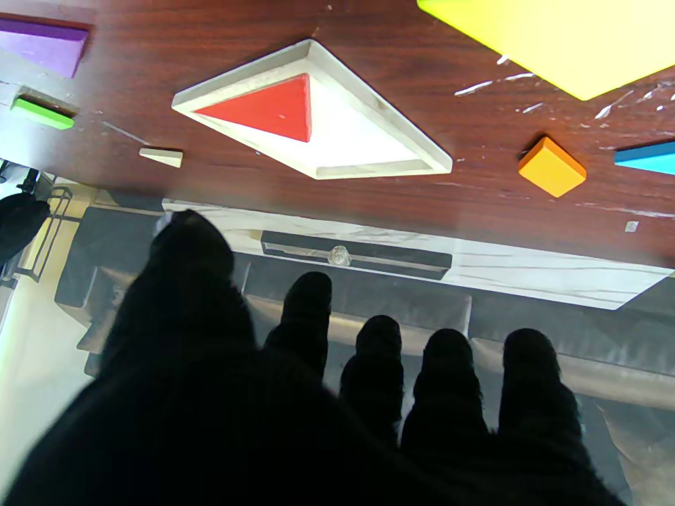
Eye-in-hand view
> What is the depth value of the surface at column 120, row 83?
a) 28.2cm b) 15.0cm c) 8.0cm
a
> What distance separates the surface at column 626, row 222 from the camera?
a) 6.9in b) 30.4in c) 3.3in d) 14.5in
d
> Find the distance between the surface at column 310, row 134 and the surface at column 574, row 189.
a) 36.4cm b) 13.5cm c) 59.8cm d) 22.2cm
d
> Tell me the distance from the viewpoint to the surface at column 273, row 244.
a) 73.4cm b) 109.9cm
a
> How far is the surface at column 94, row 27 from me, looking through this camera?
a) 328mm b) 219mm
b
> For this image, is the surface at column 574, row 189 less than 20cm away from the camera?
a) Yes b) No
b
